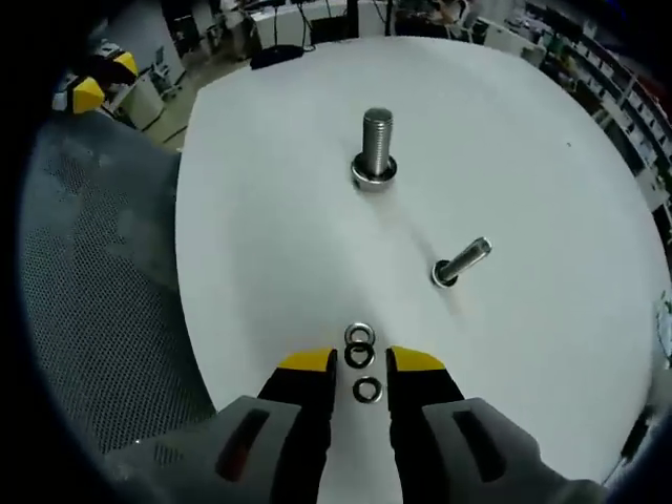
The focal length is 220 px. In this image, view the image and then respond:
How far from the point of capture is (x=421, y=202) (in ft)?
0.555

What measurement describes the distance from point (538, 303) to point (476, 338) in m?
0.072

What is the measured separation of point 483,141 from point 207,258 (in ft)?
0.999

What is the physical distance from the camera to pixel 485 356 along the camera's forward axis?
0.126m

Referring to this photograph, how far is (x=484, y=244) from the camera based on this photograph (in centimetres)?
9.2

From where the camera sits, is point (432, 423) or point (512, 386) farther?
point (512, 386)

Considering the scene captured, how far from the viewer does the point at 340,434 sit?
0.111 meters

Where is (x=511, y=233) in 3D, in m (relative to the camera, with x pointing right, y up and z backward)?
(0.140, 0.017, -0.158)

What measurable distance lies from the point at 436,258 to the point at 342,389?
0.362ft

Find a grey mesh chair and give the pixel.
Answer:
[95,294]

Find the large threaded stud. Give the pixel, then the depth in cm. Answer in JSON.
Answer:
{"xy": [377, 147], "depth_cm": 13.7}

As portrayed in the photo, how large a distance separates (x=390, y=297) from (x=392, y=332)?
0.023 meters

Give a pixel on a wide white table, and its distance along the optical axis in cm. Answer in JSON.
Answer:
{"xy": [263, 158], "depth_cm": 19.3}

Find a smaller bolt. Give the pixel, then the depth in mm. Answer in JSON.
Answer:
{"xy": [460, 261], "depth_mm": 114}

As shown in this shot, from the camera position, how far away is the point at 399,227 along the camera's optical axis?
0.162 m

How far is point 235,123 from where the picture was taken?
8.75 inches

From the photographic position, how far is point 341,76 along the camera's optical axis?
25.4 cm

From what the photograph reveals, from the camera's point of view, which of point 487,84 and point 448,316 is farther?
point 487,84

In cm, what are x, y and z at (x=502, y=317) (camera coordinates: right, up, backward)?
(11.3, -4.9, -13.4)

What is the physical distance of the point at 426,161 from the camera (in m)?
0.185

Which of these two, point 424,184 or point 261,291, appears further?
point 424,184
